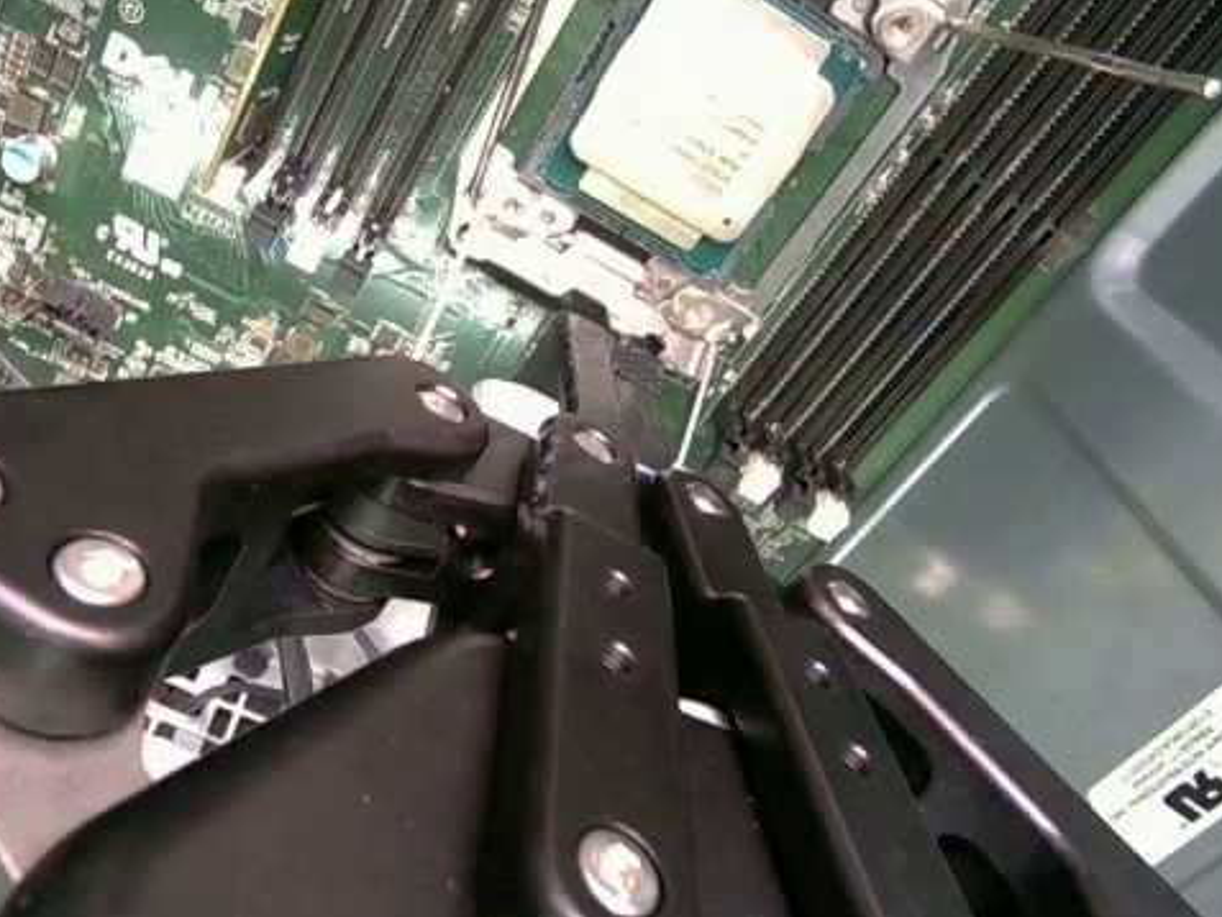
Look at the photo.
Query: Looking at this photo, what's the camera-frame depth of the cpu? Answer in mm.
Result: 202 millimeters.
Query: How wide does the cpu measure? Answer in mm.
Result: About 43 millimeters across.
